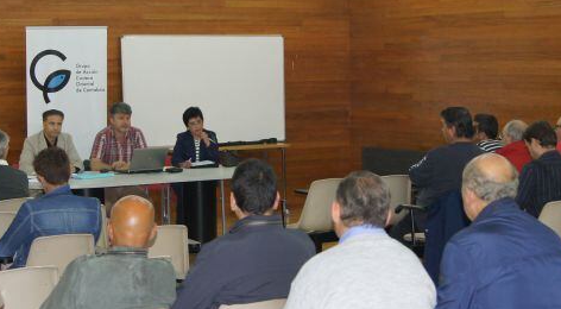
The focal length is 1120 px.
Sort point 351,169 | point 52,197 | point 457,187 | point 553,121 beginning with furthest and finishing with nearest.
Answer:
point 351,169, point 553,121, point 457,187, point 52,197

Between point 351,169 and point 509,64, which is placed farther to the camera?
point 351,169

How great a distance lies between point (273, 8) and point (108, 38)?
216 cm

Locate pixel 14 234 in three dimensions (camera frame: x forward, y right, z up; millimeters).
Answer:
(6074, -1455, -439)

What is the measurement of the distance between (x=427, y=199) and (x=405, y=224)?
1.19 meters

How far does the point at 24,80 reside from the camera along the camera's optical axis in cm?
1180

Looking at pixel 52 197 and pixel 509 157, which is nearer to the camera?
pixel 52 197

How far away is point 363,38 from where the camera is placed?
45.3 ft

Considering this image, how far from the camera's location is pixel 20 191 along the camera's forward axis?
7812 mm

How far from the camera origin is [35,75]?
447 inches

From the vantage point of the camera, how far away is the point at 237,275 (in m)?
4.28

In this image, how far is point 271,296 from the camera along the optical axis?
14.2 feet

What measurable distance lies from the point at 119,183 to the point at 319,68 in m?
5.61

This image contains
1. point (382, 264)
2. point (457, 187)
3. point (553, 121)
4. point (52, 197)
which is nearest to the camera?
point (382, 264)

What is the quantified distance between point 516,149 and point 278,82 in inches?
198

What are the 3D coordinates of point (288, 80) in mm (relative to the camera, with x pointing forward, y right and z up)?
(13559, 93, 899)

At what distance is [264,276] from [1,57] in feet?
26.3

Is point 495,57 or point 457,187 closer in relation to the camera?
point 457,187

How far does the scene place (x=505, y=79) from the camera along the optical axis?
11750mm

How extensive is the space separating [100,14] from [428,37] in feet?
12.1

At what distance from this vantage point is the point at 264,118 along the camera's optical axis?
42.7 feet

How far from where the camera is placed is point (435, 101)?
12.7 m

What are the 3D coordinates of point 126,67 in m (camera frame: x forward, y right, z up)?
(12.17, -1.68, 0.95)
